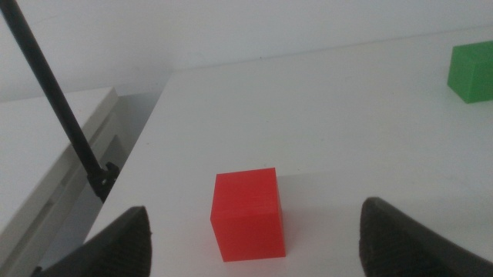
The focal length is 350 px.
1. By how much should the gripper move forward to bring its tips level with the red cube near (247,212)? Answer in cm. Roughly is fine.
11 cm
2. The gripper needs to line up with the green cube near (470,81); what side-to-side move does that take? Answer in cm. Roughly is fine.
right: 24 cm
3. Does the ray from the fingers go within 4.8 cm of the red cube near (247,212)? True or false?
false
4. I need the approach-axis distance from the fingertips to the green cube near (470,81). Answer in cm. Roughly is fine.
28 cm
